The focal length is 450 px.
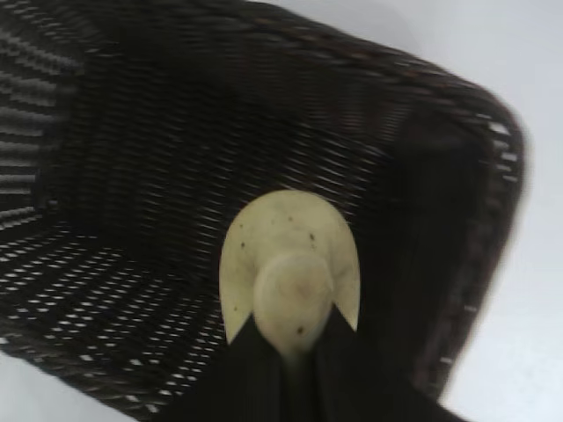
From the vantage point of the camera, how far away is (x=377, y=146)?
28.9 cm

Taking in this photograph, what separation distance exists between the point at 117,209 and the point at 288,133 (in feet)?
0.426

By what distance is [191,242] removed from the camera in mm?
307

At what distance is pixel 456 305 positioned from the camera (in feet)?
0.649

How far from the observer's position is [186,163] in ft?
1.012

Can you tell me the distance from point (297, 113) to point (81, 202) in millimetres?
162

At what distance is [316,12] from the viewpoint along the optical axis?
300 millimetres

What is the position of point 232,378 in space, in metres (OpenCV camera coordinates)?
(-0.009, 0.029, 0.075)

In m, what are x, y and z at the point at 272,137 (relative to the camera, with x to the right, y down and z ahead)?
(-0.008, -0.043, 0.305)

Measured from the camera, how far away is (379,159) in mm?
292

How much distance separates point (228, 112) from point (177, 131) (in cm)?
3.7

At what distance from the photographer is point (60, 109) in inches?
12.30

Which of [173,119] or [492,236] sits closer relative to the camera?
[492,236]

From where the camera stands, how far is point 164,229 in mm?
310

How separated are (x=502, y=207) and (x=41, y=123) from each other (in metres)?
0.285

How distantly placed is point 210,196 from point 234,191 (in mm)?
17

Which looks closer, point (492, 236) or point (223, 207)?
point (492, 236)

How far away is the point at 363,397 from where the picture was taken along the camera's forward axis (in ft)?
0.225

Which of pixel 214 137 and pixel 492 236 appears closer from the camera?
pixel 492 236

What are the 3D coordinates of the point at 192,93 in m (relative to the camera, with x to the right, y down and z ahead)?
(-0.063, -0.074, 0.310)

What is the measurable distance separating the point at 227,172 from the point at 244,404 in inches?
9.68
